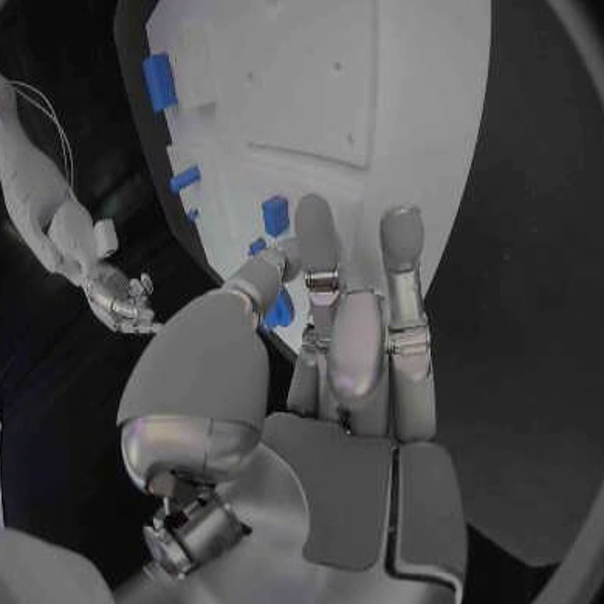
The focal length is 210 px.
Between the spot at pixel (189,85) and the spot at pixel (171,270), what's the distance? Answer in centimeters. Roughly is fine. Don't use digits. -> one hundred eleven centimetres
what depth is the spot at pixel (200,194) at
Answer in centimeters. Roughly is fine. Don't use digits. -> twenty-eight centimetres
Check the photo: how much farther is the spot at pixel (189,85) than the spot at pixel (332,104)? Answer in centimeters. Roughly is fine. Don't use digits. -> four centimetres
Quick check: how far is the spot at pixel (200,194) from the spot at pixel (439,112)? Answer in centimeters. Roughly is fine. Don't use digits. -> thirty-one centimetres
